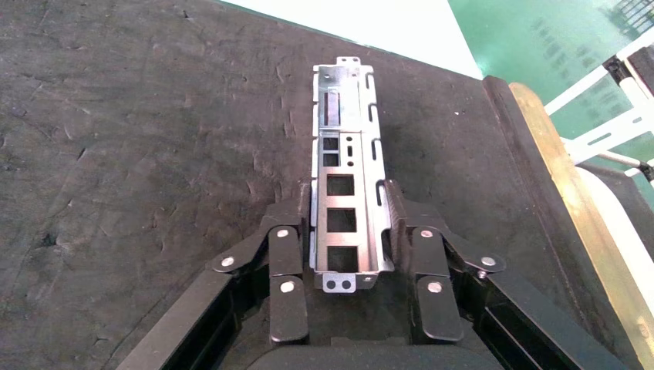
Say the depth of the spot at (x=403, y=187). Report lengths in cm. Return JSON. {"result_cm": 22.2}
Give the depth of the black container at (x=154, y=139) relative to the camera. Report lengths in cm. Return JSON. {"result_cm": 16.9}
Estimate the distance from the camera to the spot at (x=183, y=84). Report lengths in cm. Return JSON. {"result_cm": 19.2}
the depth at the spot at (x=394, y=329) in cm? Return JSON. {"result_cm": 17.2}
Distance of the spot at (x=621, y=263) from the lens in cm? Return JSON. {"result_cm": 24.6}
What's the camera depth reading for the spot at (x=509, y=171) in cm? Return JSON. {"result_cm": 27.1}
